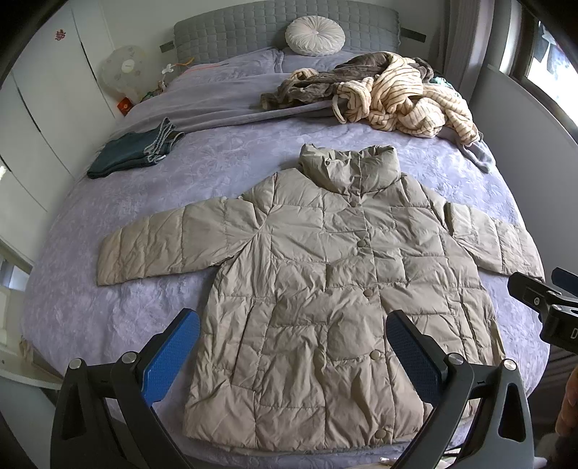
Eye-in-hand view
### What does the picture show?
A beige quilted jacket is spread out on a bed, with black and blue gripper parts in the foreground.

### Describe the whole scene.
A beige puffer jacket lies spread out on a bed with greyish-lavender bedding, with one sleeve stretched out to each side. Near the headboard are a round cushion, a heap of brown and striped cream fabric, and a folded dark green cloth to the left. A fan stands in the corner, a window is at the upper right, and black gripper parts with blue pads reach in from the bottom.

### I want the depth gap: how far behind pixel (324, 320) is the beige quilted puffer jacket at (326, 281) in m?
Around 0.05 metres

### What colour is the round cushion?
Off-white

